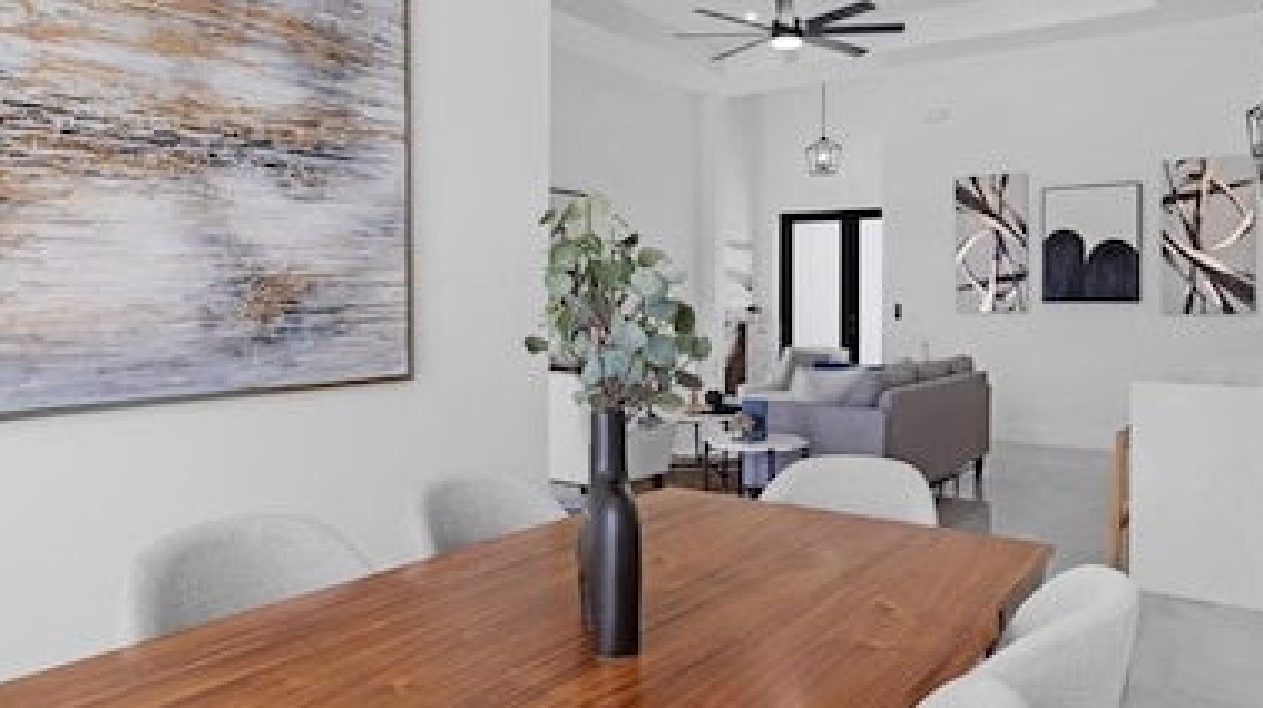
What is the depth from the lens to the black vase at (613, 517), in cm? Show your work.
Edges: (610, 407), (610, 659)
True span parallel to the image plane ≈ 36.3 cm
Span in pixels = 659 - 407 = 252 px
Focal length ≈ 970 px
Depth = focal length × true span / span in pixels = 970 × 36.3 / 252 = 139.7 cm
